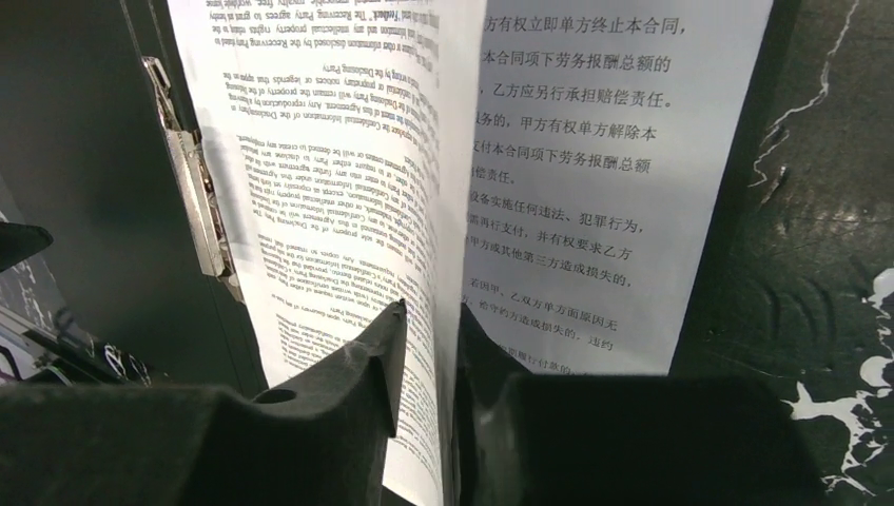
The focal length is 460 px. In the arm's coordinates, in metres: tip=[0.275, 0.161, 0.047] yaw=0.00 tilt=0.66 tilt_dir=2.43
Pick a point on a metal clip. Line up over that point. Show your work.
Metal clip: pixel (185, 147)
Where the gripper would land: (470, 269)
Offset right in the picture ~ -0.152 m
Offset up in the picture ~ 0.031 m
Picture right, in the arm's axes = (cos(yaw), sin(yaw)) = (cos(0.00), sin(0.00)) = (1.000, 0.000)
Picture up, in the arm's axes = (-sin(yaw), cos(yaw)) = (0.000, 1.000)
Move = offset right * picture right + offset up * picture up = -0.152 * (1.000, 0.000) + 0.031 * (0.000, 1.000) = (-0.152, 0.031) m
Target = tip + move = (0.275, 0.161) + (-0.152, 0.031) = (0.123, 0.192) m
Length of the move = sqrt((-0.152)**2 + 0.031**2) = 0.155 m
Lined up to begin with (within 0.02 m)? 0.155 >= 0.02, so no
